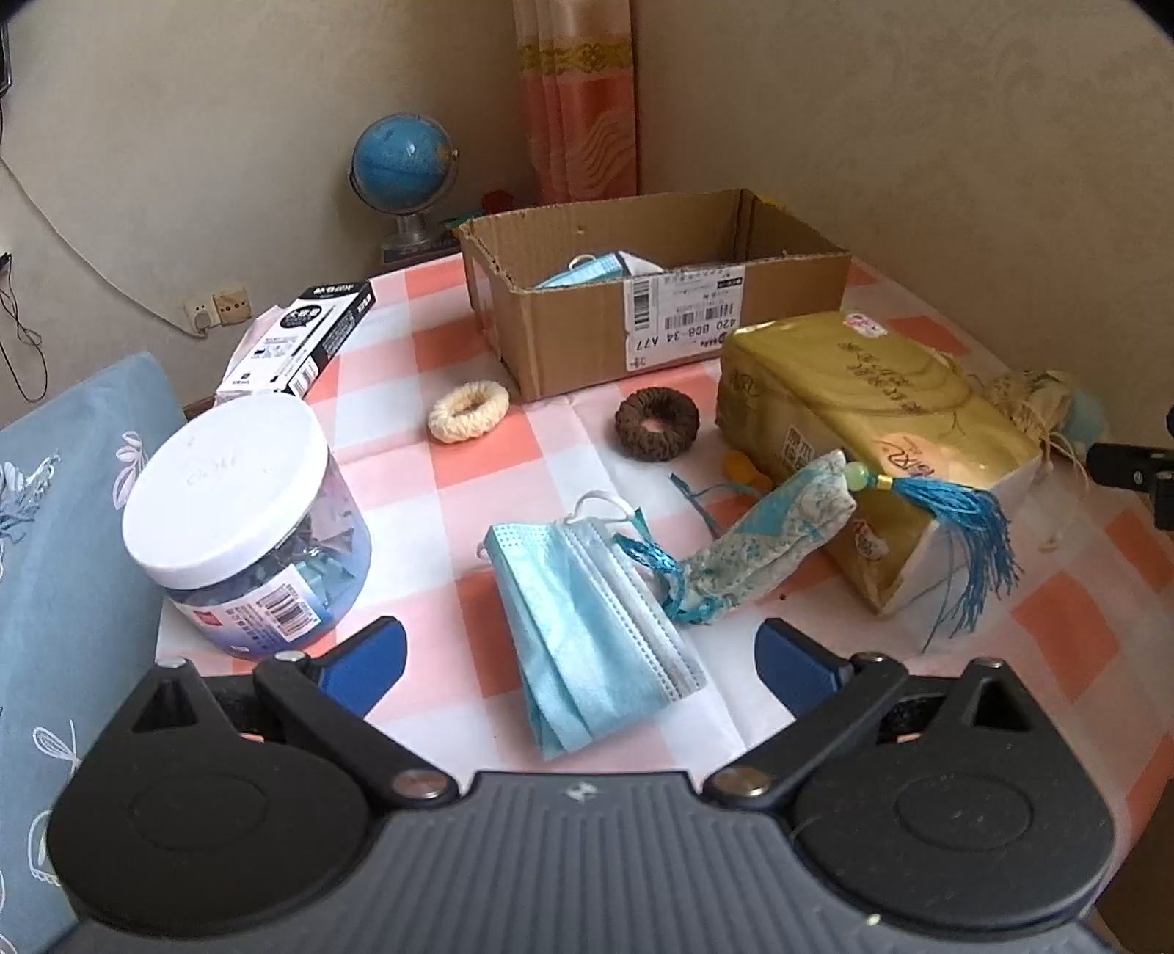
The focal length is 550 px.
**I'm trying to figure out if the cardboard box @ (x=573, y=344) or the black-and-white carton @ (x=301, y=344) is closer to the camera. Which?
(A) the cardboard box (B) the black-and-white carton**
(A) the cardboard box

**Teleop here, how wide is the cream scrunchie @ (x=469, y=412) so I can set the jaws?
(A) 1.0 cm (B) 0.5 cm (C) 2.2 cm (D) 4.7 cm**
(D) 4.7 cm

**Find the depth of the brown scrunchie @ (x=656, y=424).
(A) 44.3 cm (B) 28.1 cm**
(B) 28.1 cm

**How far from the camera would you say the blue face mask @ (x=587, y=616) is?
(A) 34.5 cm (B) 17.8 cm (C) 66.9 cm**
(B) 17.8 cm

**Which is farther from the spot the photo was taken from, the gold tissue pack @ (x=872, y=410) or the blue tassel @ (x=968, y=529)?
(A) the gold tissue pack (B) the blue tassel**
(A) the gold tissue pack

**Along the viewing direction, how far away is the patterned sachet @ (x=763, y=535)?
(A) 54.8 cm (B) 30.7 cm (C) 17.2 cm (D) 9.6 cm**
(C) 17.2 cm

